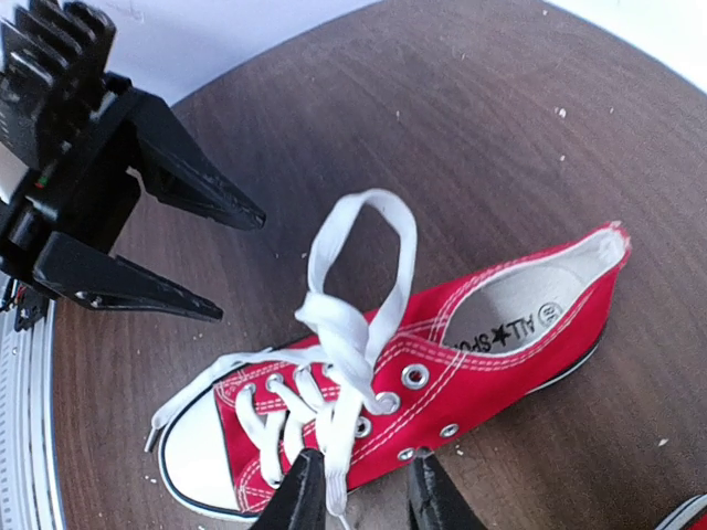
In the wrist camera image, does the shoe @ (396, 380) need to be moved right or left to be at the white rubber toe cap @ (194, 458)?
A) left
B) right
A) left
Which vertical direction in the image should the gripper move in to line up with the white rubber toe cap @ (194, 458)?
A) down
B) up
A) down
